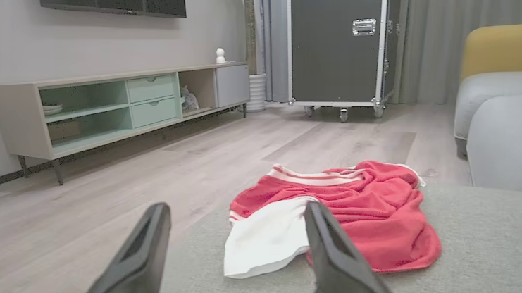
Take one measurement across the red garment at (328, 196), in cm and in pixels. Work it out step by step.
True size ≈ 17.8 cm
Opposite edges: (267, 174), (436, 235)
Size in pixels = √((436 − 267)² + (235 − 174)²) = 180 px
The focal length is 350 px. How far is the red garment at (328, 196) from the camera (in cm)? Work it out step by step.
Depth = focal length × true size / size in pixels = 350 × 17.8 / 180 = 34.6 cm
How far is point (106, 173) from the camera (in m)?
1.922
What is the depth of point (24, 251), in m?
1.164
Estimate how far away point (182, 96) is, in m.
2.718
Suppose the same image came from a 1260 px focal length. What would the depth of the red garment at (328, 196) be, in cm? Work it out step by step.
Depth = focal length × true size / size in pixels = 1260 × 17.8 / 180 = 124.6 cm
